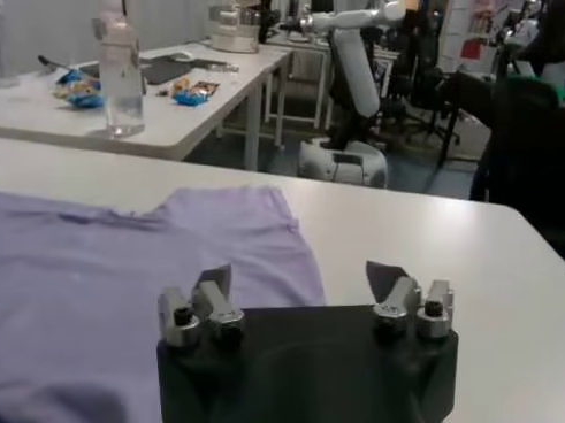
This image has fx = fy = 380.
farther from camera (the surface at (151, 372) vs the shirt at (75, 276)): The shirt at (75, 276)
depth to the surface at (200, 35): 441 centimetres
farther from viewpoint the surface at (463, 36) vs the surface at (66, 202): The surface at (463, 36)
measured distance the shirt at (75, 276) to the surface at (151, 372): 15 centimetres
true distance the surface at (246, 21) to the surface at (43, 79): 134 centimetres
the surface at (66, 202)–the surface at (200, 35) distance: 445 centimetres
